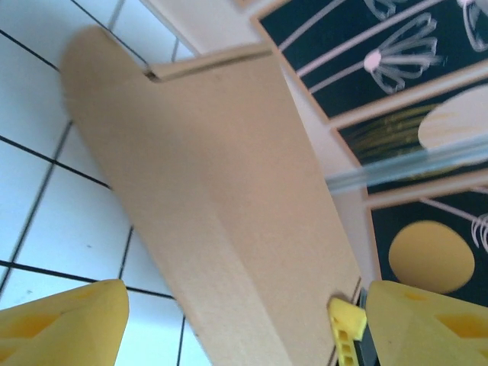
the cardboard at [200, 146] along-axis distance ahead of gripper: 4.6 inches
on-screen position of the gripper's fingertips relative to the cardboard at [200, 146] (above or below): below
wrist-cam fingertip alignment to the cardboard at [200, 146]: left 1.1 inches, up 0.3 inches
